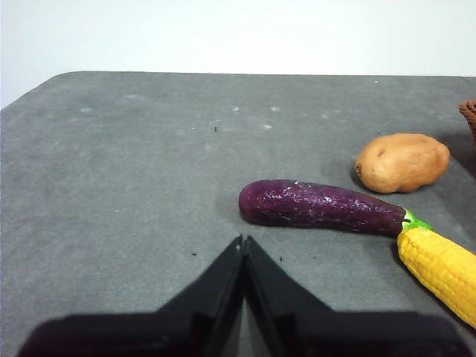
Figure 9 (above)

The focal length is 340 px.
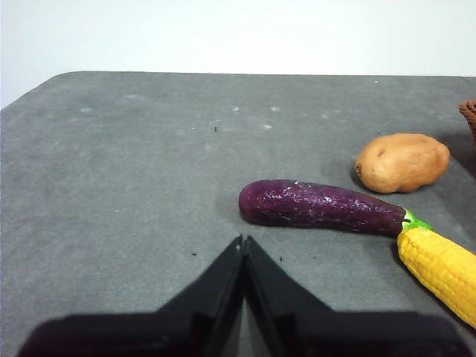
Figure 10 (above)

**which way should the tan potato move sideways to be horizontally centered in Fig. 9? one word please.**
left

